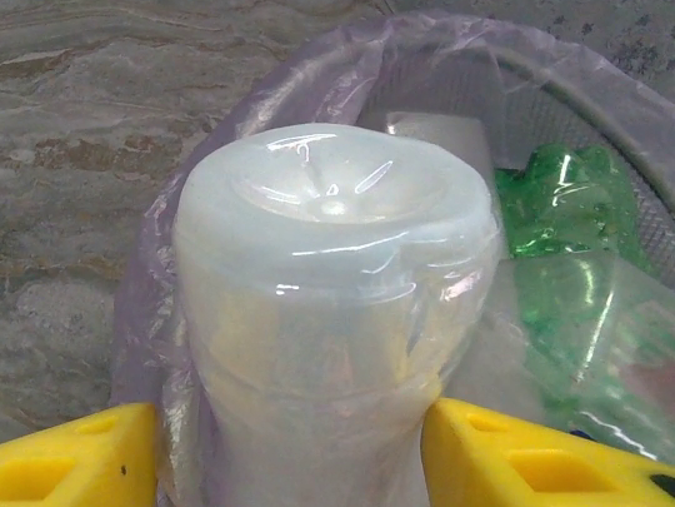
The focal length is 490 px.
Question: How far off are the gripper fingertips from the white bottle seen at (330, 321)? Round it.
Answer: 3 centimeters

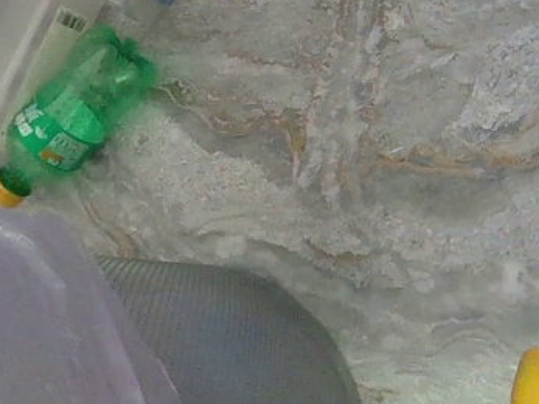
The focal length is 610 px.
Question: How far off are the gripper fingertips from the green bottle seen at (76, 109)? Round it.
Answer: 35 centimeters

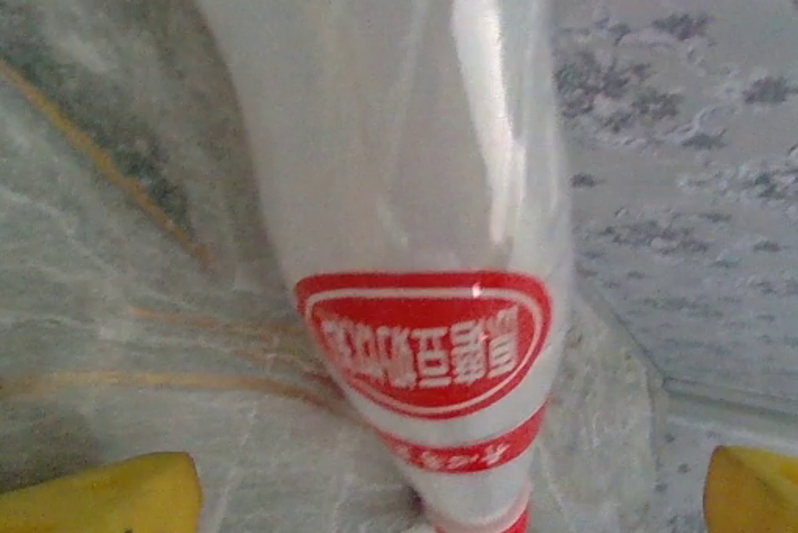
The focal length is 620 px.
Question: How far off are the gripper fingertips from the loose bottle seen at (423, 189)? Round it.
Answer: 5 centimeters

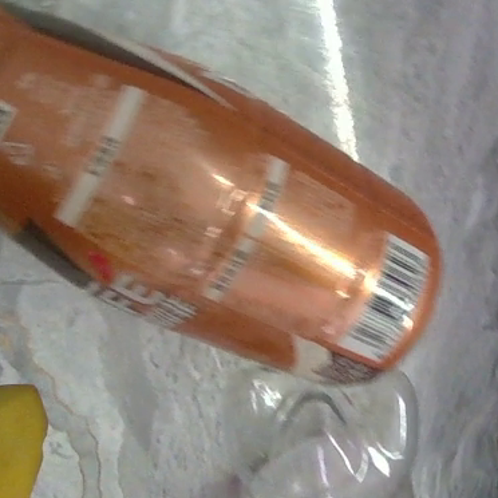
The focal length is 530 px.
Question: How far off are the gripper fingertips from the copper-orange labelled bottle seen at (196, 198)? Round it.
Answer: 4 centimeters

